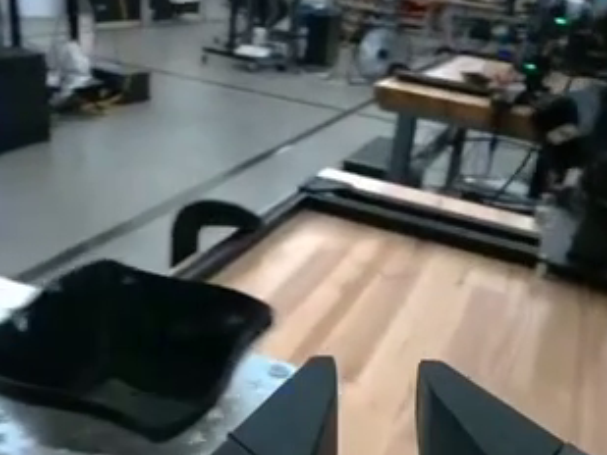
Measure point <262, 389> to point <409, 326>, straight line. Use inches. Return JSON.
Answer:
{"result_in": 13.4}
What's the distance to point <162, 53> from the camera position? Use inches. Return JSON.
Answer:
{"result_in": 209.0}
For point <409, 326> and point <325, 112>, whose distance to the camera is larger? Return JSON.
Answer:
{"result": "point <325, 112>"}
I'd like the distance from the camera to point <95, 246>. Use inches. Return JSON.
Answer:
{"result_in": 95.8}
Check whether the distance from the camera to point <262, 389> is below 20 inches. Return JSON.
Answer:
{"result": true}
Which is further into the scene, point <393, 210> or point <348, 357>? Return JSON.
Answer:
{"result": "point <393, 210>"}
